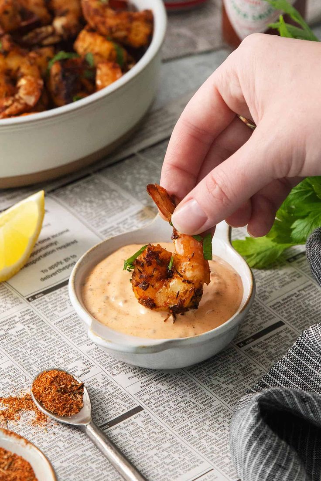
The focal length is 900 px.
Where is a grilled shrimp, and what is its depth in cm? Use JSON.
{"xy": [175, 276], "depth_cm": 47.9}
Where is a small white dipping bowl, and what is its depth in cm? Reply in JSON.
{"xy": [161, 347], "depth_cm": 45.1}
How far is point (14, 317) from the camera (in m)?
0.53
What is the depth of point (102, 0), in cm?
70.0
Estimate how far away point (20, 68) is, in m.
0.64
